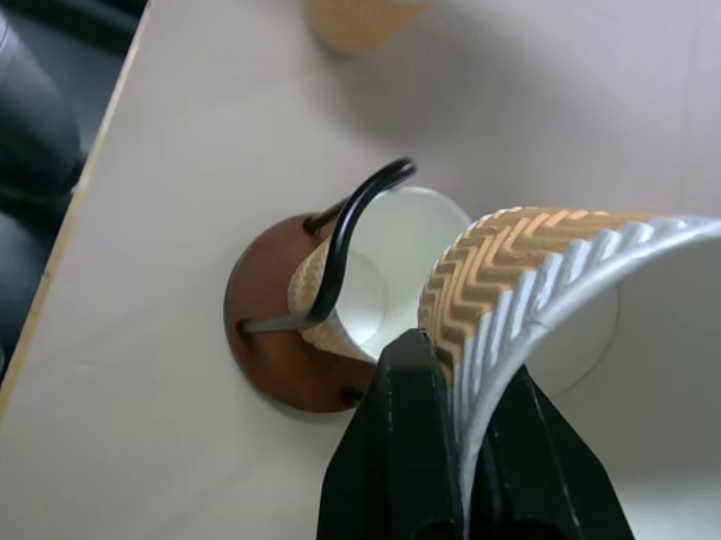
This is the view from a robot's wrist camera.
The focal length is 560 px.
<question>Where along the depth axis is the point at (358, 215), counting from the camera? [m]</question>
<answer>Looking through the camera, the point at (358, 215) is about 0.175 m away.</answer>
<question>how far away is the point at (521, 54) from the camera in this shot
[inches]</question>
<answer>The point at (521, 54) is at a depth of 15.2 in.</answer>
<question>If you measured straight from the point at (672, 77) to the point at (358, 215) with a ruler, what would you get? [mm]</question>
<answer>The point at (358, 215) lies at a distance from the point at (672, 77) of about 412 mm.</answer>
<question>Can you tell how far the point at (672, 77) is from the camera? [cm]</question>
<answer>From the lens, the point at (672, 77) is about 45.8 cm away.</answer>
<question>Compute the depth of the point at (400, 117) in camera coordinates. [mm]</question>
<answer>Along the camera's viewing axis, the point at (400, 117) is 337 mm out.</answer>
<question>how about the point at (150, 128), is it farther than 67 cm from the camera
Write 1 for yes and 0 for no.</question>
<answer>0</answer>
